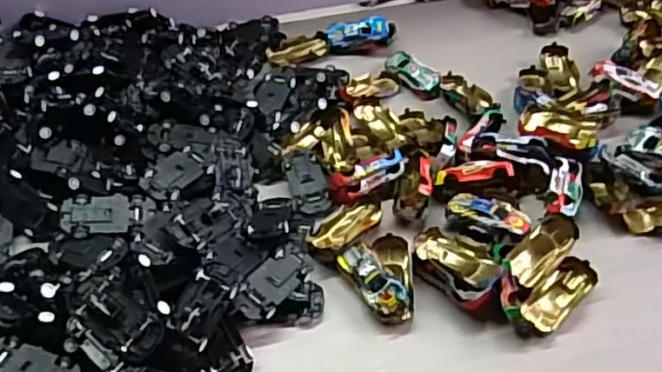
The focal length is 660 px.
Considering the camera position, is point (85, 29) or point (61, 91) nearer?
point (61, 91)

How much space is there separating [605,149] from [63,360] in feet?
1.422

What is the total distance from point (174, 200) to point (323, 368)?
0.550 feet

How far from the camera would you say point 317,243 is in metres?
0.496

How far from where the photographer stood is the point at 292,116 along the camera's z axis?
59.5cm

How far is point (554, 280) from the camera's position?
0.470 meters

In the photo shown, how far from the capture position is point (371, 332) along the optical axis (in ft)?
1.506

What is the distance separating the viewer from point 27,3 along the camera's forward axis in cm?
113.9

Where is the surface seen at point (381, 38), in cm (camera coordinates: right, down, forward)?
(5.0, -14.6, 65.0)

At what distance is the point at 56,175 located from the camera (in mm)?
525

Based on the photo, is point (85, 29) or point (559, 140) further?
point (85, 29)

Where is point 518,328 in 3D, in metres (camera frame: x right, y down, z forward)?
(0.127, 0.097, 0.446)

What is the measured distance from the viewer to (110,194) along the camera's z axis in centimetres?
49.1

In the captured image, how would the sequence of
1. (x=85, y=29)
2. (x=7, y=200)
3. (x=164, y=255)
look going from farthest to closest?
(x=85, y=29) > (x=7, y=200) > (x=164, y=255)

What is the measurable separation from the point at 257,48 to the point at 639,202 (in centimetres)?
37.7

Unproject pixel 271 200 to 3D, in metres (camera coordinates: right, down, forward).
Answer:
(-0.048, 0.012, 0.537)

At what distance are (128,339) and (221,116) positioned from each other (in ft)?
0.745

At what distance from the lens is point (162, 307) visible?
16.64 inches

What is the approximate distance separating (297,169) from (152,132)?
0.124 metres

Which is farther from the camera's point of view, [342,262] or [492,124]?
[492,124]

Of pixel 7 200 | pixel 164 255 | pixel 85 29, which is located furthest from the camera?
pixel 85 29

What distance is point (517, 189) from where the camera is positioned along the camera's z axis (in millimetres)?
525

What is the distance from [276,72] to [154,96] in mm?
116
